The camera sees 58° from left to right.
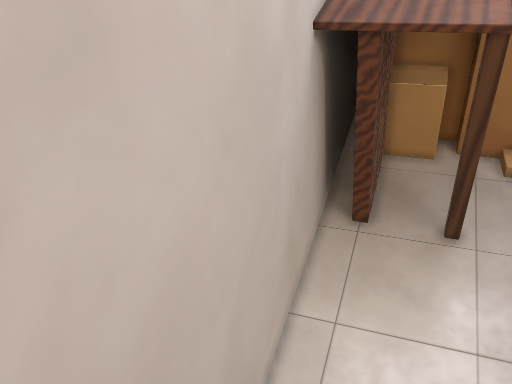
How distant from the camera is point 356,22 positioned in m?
1.22

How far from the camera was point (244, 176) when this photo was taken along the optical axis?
35.95 inches

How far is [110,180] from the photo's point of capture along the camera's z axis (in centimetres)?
51.0

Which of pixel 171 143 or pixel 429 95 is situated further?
pixel 429 95

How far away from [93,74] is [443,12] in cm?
105.3

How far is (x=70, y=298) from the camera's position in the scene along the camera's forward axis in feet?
1.55

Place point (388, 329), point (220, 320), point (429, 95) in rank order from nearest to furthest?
point (220, 320) < point (388, 329) < point (429, 95)

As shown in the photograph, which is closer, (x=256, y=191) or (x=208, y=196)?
(x=208, y=196)

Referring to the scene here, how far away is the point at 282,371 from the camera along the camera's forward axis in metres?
1.31

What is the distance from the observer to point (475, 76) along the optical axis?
172.6 cm

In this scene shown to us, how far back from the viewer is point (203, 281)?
79.0 centimetres

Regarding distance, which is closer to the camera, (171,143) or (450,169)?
(171,143)

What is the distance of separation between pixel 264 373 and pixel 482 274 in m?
0.78

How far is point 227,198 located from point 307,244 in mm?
811

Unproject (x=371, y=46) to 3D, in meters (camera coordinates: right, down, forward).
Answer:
(0.321, -0.405, 1.277)

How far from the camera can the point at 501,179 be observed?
5.954 feet

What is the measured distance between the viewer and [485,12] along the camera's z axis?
1175mm

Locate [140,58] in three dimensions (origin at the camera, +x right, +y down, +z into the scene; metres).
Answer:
(-0.134, -0.155, 0.533)

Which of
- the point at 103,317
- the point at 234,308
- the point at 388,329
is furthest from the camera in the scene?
the point at 388,329

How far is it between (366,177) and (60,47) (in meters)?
1.29

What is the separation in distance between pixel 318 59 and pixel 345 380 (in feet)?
3.05

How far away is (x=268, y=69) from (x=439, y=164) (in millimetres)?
1225

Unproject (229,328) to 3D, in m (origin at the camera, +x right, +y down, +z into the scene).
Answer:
(-0.055, 0.282, 0.949)
